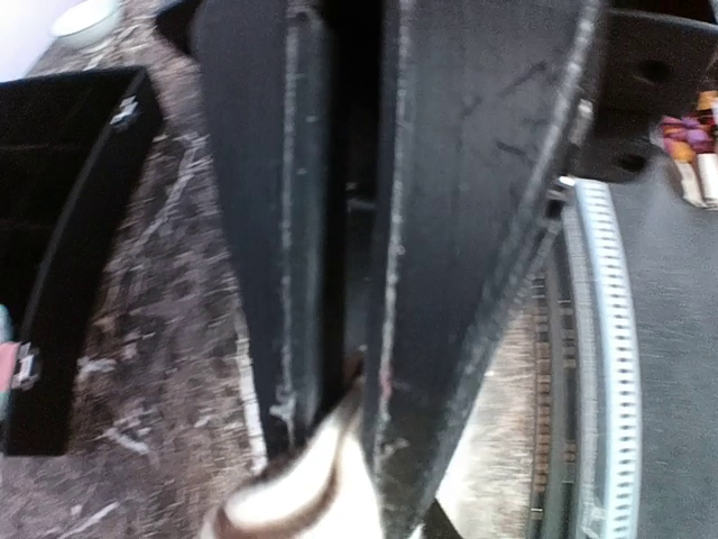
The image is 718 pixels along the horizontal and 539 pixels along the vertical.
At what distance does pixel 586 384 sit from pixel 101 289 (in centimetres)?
43.5

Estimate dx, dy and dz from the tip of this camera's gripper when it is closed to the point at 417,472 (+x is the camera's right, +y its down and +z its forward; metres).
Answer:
(0.006, -0.029, -0.049)

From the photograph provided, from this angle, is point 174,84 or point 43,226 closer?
point 43,226

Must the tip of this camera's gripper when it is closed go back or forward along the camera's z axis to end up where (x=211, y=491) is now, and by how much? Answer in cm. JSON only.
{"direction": "forward", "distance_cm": 14.4}

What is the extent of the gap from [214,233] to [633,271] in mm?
425

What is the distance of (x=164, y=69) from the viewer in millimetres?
403

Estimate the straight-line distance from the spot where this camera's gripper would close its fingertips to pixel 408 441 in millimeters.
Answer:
61

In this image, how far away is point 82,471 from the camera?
226 mm

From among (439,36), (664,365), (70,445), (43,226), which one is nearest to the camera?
(439,36)

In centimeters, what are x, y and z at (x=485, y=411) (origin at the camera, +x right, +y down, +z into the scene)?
(10.7, 11.0, 27.7)

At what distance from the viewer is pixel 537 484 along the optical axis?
254mm

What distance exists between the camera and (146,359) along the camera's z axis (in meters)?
0.27

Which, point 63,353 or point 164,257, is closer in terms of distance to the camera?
point 63,353

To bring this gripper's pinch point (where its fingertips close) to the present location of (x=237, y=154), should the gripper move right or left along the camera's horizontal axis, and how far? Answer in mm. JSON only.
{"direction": "left", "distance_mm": 16}

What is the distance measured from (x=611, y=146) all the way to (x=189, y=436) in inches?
11.59

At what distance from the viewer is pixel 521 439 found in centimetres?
26.9

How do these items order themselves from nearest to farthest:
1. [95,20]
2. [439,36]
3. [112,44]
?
[439,36] → [95,20] → [112,44]

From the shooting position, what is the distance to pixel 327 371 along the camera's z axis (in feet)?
0.17

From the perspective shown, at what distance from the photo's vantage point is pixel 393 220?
1.44 inches

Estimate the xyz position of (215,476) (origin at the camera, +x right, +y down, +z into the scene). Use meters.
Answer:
(-0.097, 0.149, 0.242)

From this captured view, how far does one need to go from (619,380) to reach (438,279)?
0.37 metres

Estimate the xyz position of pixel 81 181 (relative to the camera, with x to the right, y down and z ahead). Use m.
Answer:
(-0.208, -0.070, 0.243)

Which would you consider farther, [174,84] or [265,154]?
[174,84]

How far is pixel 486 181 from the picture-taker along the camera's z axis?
32mm

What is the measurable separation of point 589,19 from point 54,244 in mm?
305

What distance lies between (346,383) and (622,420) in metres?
0.35

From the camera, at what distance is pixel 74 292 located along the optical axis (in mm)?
249
